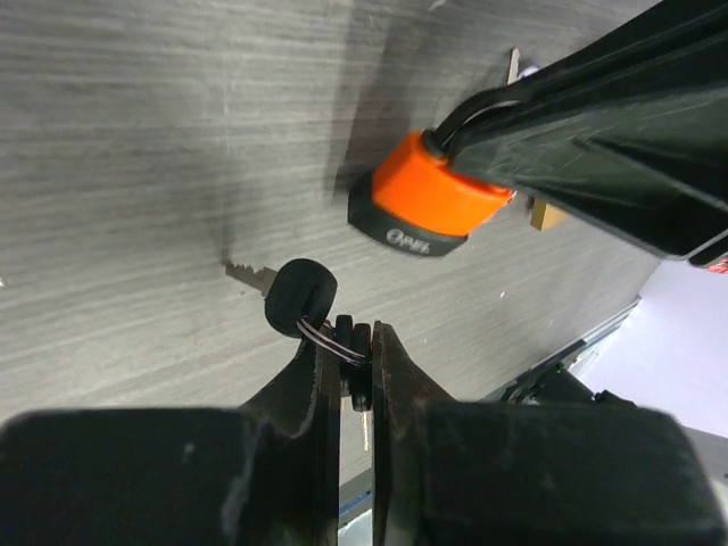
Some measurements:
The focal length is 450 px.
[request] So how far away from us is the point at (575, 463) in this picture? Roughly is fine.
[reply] Around 32 mm.
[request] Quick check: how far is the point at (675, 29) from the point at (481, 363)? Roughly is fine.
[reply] Around 352 mm, point to point.
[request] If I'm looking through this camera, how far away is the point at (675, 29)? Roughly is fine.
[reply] Close to 103 mm.
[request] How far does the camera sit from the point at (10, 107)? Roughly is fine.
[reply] Roughly 93 mm from the viewpoint.
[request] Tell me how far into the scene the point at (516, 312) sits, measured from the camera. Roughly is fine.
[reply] Somewhere near 396 mm.
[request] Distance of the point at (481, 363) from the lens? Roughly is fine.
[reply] About 423 mm.
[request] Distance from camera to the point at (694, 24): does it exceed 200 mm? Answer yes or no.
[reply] No.
